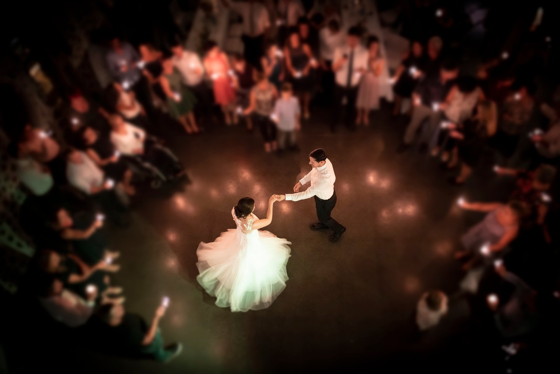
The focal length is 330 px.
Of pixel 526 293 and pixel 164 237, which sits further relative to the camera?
pixel 164 237

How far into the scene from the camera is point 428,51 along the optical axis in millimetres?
4488

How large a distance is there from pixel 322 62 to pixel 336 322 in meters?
4.09

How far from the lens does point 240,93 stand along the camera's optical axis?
532cm

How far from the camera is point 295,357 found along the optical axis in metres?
3.42

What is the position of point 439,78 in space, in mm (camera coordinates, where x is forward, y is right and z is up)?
(4457, 2177, 1480)

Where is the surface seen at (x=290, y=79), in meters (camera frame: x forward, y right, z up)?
(5.44, 0.17, 1.79)

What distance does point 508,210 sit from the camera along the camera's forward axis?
10.5 ft

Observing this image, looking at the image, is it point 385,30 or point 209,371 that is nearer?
point 209,371

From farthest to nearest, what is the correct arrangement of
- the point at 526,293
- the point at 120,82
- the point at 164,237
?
the point at 120,82 > the point at 164,237 > the point at 526,293

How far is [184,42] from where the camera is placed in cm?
638

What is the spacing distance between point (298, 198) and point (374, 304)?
147 centimetres

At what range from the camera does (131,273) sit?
408 centimetres

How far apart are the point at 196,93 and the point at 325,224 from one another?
311 cm

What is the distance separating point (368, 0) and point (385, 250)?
15.6 feet

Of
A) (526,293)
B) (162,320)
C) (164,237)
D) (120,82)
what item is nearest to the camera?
(526,293)

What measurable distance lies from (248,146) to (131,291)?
9.18ft

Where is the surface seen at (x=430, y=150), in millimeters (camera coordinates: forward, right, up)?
(5109, 2355, 576)

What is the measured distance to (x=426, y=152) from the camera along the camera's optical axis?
514cm

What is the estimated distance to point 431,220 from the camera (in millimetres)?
4371

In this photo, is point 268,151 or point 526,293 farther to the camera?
point 268,151

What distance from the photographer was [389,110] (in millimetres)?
5832

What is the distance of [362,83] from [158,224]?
372cm
